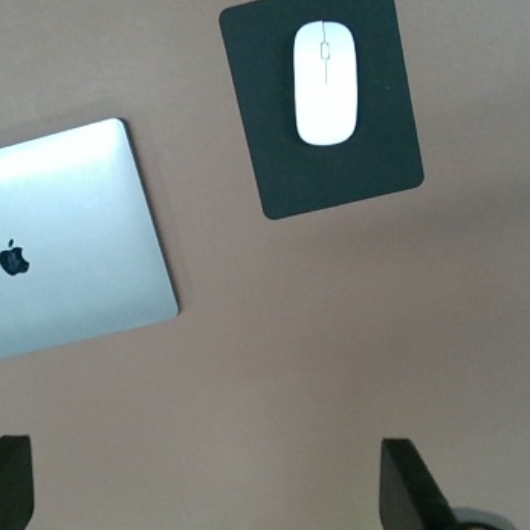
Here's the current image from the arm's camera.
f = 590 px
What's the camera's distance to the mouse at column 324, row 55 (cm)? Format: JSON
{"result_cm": 54.0}
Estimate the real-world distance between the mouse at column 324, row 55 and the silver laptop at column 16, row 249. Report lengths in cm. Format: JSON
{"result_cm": 36.2}
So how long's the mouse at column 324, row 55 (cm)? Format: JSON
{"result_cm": 11.3}
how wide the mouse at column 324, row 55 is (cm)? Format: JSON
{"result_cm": 5.7}
